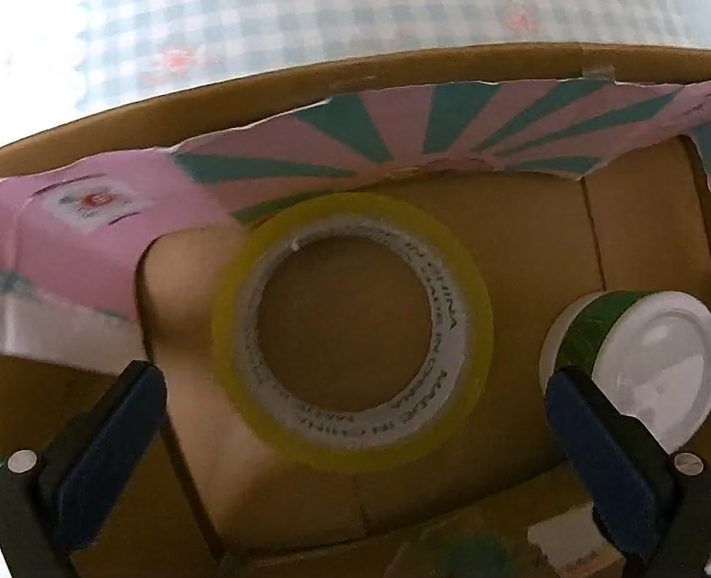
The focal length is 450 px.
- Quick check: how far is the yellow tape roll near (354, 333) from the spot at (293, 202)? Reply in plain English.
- Somewhere around 61 millimetres.
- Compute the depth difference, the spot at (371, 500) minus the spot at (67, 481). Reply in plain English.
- Around 121 millimetres deeper.
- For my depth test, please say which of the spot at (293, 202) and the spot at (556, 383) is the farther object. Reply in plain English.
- The spot at (293, 202) is further.
